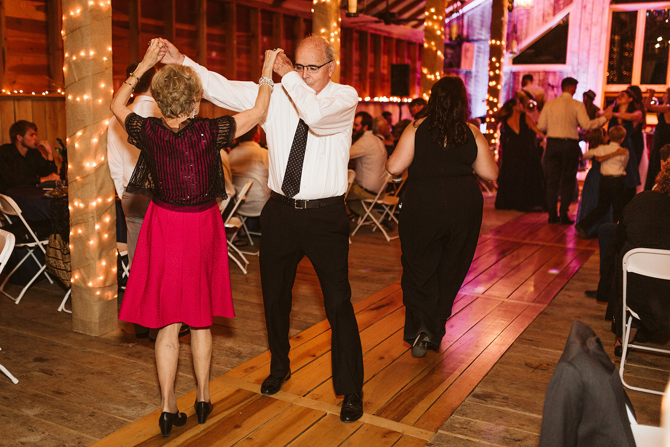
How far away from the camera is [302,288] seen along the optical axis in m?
4.84

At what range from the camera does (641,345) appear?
149 inches

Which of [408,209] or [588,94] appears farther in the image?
[588,94]

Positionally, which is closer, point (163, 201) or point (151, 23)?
point (163, 201)

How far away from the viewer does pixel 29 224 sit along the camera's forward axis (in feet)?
15.5

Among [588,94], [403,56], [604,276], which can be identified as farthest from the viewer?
[403,56]

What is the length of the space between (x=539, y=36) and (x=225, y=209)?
12.0 meters

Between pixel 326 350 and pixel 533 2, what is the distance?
542 inches

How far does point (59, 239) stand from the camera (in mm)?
4336

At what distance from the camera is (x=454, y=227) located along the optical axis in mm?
3357

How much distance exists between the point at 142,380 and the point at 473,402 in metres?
1.67

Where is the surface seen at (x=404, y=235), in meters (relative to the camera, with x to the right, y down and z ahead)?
(0.39, 0.07, 3.49)

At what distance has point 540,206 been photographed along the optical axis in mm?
8883

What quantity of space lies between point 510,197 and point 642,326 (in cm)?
521

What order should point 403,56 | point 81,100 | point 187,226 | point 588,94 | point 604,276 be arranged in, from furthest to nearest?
point 403,56, point 588,94, point 604,276, point 81,100, point 187,226

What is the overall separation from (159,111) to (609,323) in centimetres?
327

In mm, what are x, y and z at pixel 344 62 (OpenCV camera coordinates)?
(210, -3689, 13984)

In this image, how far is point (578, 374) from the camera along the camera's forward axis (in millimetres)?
1374

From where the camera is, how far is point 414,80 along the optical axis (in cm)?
1734

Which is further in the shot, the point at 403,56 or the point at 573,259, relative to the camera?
the point at 403,56

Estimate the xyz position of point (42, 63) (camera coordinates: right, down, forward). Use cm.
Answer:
(-356, -195, 743)

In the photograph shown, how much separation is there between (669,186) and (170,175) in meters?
2.56

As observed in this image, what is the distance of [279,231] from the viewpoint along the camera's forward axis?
2701mm
